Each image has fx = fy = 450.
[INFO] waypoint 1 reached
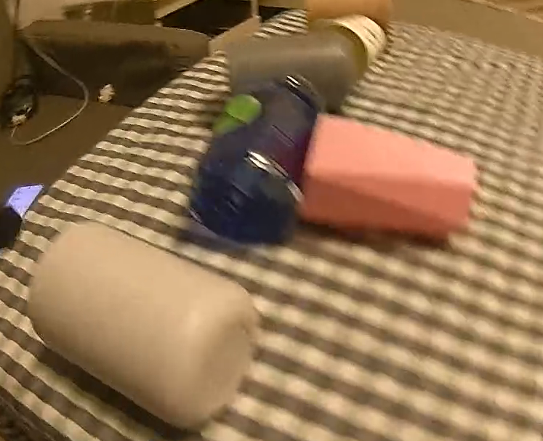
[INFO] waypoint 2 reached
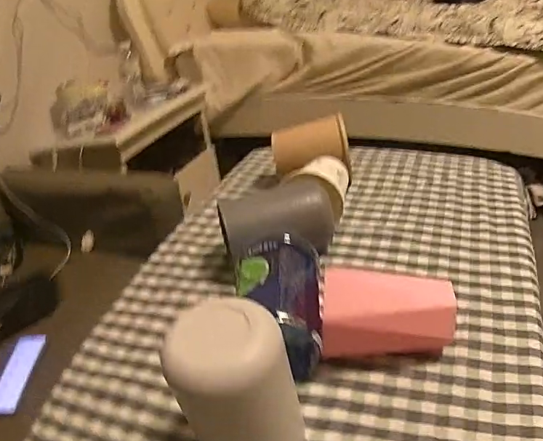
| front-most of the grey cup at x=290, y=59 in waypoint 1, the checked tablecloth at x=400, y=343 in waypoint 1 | The checked tablecloth |
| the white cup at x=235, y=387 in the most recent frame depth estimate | 21 cm |
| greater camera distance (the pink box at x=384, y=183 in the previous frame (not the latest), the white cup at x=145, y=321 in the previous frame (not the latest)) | The pink box |
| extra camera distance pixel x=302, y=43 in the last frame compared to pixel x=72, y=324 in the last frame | 66 cm |
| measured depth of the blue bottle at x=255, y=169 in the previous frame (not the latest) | 24 cm |
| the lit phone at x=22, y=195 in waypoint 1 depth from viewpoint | 70 cm |
